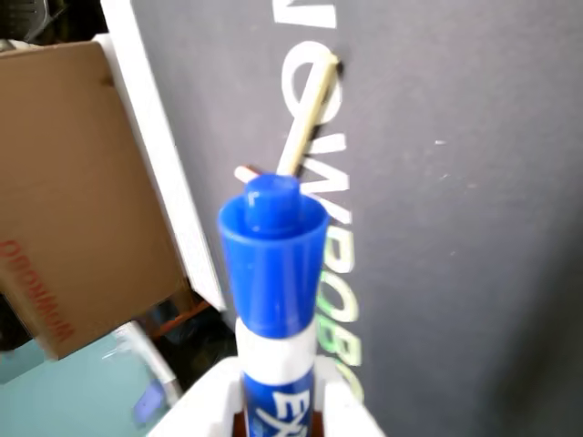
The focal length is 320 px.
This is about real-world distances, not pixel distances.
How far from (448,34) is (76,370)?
271.5 cm

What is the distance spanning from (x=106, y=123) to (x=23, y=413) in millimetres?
2478

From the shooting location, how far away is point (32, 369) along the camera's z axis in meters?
2.182

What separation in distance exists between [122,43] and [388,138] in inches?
11.68

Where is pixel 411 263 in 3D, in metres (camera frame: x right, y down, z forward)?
(0.060, 0.020, 0.156)

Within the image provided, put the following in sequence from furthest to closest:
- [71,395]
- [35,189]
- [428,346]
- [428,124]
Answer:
[71,395] → [35,189] → [428,346] → [428,124]

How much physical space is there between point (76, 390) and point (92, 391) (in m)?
0.127

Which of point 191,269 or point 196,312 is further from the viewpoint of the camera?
point 196,312

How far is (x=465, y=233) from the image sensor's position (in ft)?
0.426

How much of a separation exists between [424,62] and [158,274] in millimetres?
499

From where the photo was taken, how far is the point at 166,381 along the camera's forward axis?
138.1 cm

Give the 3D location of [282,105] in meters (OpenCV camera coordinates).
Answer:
(-0.004, -0.066, 0.178)

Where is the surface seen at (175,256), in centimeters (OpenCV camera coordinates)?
(-19.1, 5.6, 53.0)

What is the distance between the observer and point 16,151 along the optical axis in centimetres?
36.5

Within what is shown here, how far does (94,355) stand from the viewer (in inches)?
85.79

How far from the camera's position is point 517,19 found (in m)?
0.092

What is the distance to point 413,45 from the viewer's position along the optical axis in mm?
117

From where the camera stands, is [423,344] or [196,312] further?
[196,312]

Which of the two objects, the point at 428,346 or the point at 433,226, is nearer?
the point at 433,226

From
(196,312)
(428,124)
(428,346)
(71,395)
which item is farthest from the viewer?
(71,395)

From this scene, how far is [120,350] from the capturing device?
2177 millimetres

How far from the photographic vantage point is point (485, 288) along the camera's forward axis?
0.434ft

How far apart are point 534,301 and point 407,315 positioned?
0.205ft
